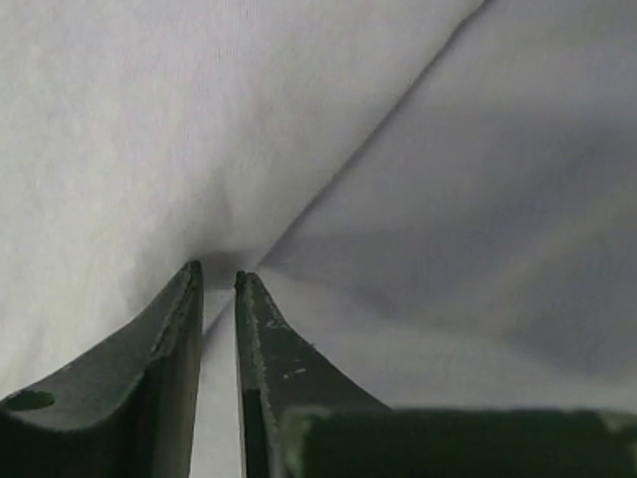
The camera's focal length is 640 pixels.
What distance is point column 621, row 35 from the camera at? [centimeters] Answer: Maybe 12.4 centimeters.
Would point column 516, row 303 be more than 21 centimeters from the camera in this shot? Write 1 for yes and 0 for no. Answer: 0
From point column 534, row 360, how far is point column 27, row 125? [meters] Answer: My estimate is 0.140 meters.
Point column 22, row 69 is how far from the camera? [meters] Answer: 0.153 meters.
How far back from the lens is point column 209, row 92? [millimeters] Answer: 145 millimeters or so.
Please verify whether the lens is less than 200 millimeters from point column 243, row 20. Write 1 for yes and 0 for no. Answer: 1
